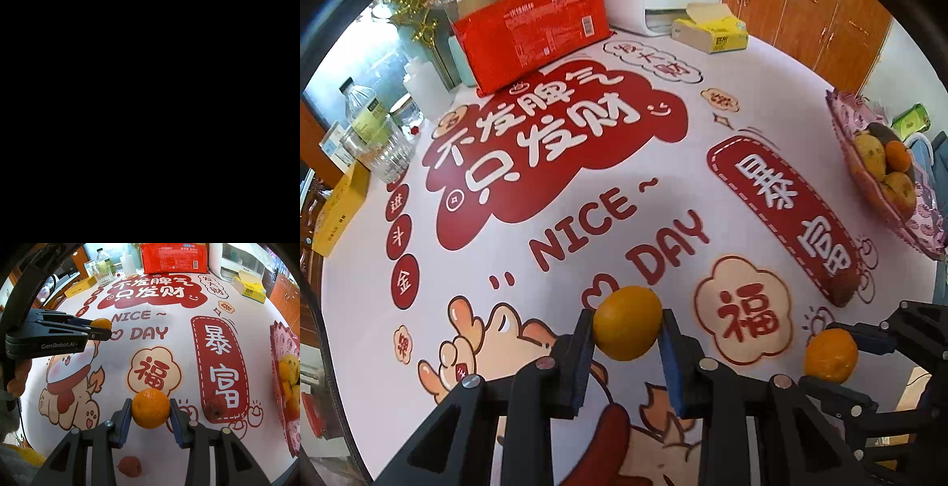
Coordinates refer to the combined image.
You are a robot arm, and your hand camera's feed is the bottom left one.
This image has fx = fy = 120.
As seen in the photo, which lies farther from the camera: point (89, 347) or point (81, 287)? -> Between point (89, 347) and point (81, 287), the more distant from the lens is point (81, 287).
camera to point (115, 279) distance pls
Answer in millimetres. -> From where the picture was taken, point (115, 279) is about 382 mm away.
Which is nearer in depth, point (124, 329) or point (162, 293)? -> Weighing point (124, 329) against point (162, 293) for camera distance, the nearer is point (124, 329).
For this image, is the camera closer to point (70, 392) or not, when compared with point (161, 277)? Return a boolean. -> True
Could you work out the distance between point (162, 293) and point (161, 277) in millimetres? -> Point (162, 293) and point (161, 277) sit about 153 mm from each other.
